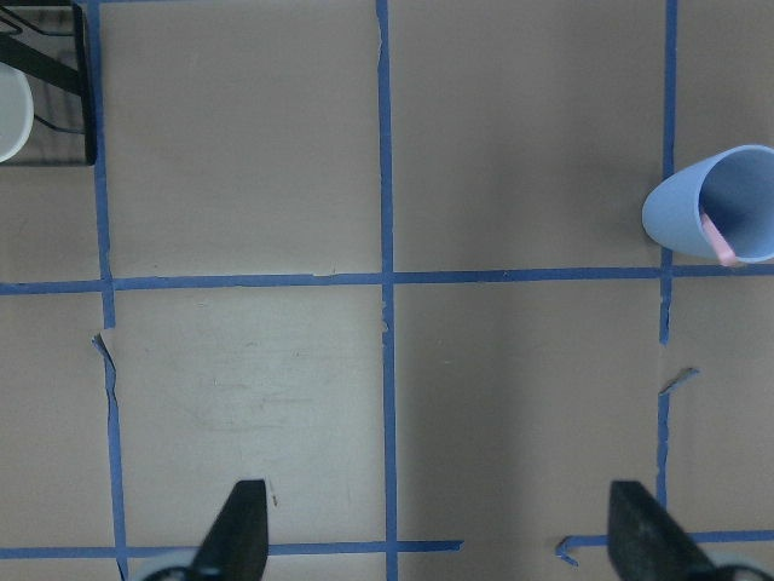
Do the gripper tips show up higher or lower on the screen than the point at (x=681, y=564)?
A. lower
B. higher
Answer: B.
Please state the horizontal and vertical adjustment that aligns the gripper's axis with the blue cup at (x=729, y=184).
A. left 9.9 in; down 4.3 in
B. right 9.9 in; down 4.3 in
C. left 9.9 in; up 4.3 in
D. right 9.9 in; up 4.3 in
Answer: D.
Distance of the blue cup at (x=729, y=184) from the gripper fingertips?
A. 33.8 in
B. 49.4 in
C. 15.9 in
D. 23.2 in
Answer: C.
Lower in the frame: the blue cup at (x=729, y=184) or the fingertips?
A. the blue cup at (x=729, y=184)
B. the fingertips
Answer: B.
